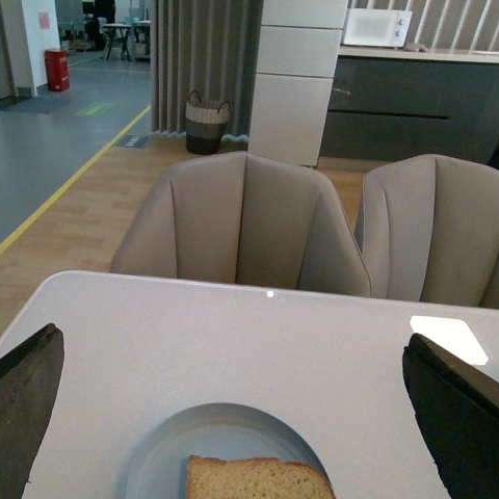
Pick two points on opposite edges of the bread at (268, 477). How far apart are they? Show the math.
Actual span ≈ 13.1 cm
Opposite edges: (187, 477), (323, 477)
Span in pixels = 323 - 187 = 136 px
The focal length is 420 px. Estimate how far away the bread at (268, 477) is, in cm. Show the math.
Depth = focal length · actual span / span in pixels = 420 · 13.1 / 136 = 40.5 cm
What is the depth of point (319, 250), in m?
0.782
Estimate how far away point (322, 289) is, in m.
0.798
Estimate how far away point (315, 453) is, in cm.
42.1
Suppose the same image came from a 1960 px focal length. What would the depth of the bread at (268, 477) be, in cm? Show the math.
Depth = focal length · actual span / span in pixels = 1960 · 13.1 / 136 = 188.8 cm
